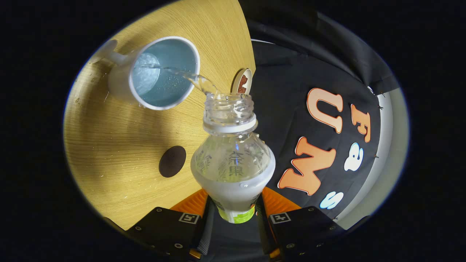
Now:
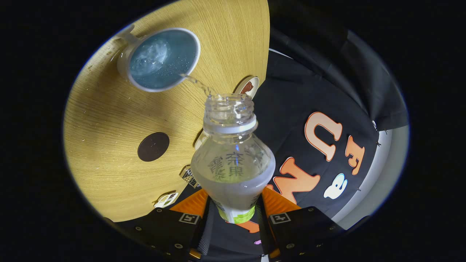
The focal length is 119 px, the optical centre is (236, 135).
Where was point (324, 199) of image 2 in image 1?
[345, 172]
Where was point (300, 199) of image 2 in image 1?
[322, 177]
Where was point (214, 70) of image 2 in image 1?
[207, 72]
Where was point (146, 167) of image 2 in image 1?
[170, 182]
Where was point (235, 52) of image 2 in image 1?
[221, 49]
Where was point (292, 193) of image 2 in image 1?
[313, 172]
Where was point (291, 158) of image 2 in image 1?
[303, 138]
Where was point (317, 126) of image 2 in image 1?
[318, 101]
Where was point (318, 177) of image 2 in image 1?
[333, 150]
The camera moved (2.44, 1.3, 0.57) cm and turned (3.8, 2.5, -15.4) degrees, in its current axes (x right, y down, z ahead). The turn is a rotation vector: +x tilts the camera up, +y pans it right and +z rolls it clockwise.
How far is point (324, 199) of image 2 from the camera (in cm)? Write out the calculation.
Same point in image 1: (345, 172)
Lens distortion: too large to triangulate
Estimated depth ≈ 50.4 cm
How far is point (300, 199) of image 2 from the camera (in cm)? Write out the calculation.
Same point in image 1: (322, 177)
Lens distortion: too large to triangulate
Estimated depth ≈ 52.7 cm
